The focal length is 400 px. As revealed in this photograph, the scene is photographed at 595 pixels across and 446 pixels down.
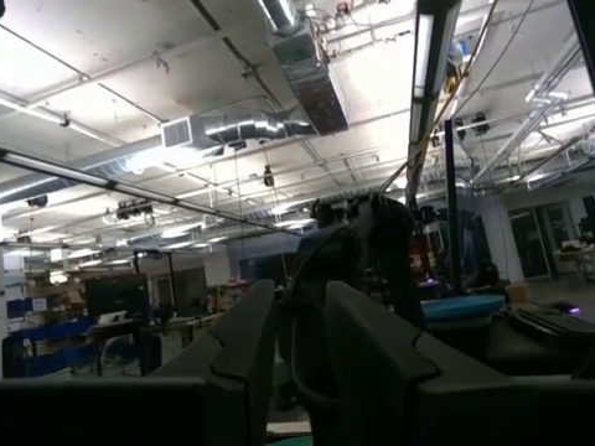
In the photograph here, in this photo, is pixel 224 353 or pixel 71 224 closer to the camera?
pixel 224 353

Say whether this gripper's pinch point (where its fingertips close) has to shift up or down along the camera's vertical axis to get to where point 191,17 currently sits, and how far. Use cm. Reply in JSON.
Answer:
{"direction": "up", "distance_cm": 145.2}

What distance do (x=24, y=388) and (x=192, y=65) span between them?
353.2 cm

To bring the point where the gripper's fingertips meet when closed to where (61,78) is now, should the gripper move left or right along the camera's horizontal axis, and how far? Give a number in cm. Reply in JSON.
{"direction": "left", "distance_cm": 185.0}

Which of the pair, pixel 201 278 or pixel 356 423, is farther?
pixel 201 278

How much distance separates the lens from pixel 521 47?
12.308 feet

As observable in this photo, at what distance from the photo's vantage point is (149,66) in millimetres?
3106

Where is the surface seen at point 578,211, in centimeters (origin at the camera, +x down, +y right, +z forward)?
(-14.4, 347.1, 524.8)

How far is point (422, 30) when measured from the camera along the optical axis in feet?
8.265

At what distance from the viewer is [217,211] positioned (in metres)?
5.529

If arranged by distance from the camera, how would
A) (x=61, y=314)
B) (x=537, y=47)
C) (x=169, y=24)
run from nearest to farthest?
(x=169, y=24) → (x=537, y=47) → (x=61, y=314)

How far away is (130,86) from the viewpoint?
3.278 m

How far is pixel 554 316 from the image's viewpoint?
1.400 m

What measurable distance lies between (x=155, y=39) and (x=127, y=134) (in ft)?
4.564

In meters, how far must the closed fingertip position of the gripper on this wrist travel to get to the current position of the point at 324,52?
3.260

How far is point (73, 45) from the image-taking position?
2.715 meters

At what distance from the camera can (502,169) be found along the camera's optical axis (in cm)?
550.5

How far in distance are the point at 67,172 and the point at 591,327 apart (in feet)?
13.678

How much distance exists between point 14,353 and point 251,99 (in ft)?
13.849

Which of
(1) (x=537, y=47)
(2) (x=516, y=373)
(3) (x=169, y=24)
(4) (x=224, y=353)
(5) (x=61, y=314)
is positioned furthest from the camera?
(5) (x=61, y=314)

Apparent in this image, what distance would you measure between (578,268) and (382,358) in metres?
6.056

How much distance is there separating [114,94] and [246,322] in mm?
3777

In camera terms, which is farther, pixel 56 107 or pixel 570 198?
pixel 570 198

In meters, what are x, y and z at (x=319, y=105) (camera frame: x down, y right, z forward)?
(-1.001, 0.175, 3.470)

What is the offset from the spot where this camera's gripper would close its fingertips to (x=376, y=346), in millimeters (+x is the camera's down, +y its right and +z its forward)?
(1, 12, -40)

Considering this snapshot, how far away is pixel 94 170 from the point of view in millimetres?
3950

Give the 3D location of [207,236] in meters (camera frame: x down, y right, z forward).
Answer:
(0.187, -1.295, 5.653)
